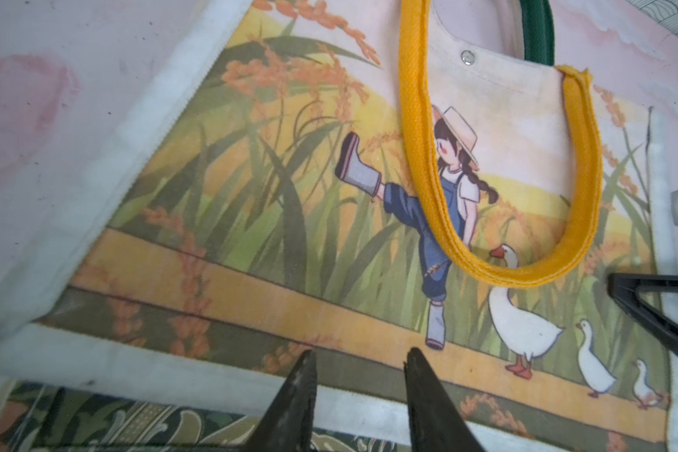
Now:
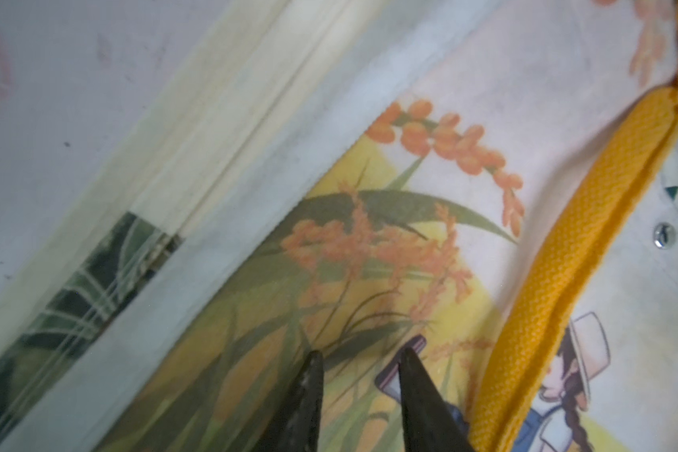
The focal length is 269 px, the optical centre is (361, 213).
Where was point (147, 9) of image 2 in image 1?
[142, 48]
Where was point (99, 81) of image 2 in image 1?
[123, 83]
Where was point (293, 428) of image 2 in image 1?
on the gripper
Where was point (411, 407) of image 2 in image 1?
on the gripper
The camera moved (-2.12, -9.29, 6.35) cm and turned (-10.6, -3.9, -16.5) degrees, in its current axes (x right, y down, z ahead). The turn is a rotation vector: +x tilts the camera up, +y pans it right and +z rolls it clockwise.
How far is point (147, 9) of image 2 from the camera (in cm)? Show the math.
In image 1: (142, 48)
Lens distortion: small, but non-square pixels can throw off triangulation
Depth ≈ 7.6 cm
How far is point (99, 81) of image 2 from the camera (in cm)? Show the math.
In image 1: (123, 83)
Lens distortion: small, but non-square pixels can throw off triangulation
Depth ≈ 7.5 cm
